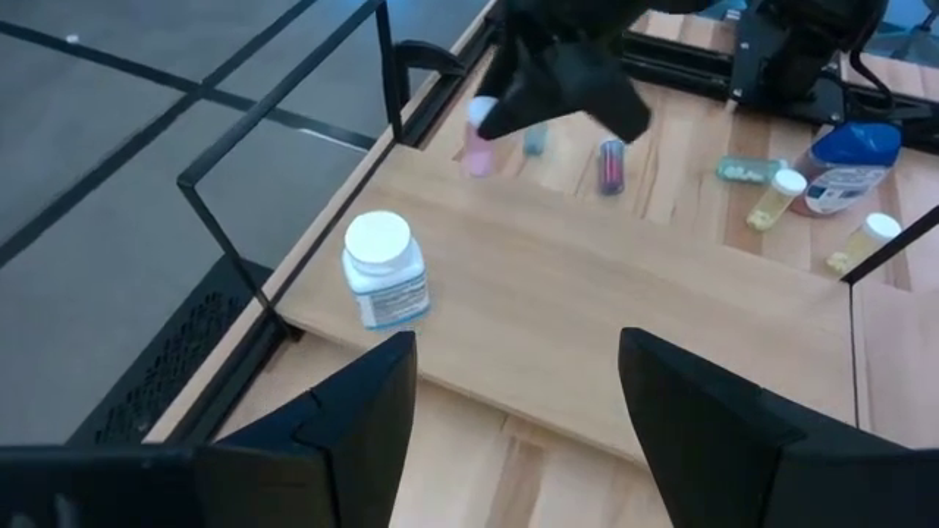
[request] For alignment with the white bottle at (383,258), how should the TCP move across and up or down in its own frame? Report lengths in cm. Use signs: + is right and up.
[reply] (-6.3, -3.3)
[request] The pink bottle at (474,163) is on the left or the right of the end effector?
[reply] left
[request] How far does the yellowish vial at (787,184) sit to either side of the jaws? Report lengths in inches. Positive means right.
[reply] 10.4
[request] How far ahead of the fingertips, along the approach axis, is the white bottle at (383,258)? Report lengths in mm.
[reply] 163
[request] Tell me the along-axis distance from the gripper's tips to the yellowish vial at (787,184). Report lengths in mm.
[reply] 321
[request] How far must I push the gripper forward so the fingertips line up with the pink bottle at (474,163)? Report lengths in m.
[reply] 0.288
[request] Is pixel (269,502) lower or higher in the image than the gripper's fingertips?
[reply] lower
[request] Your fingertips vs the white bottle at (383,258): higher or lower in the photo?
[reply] lower
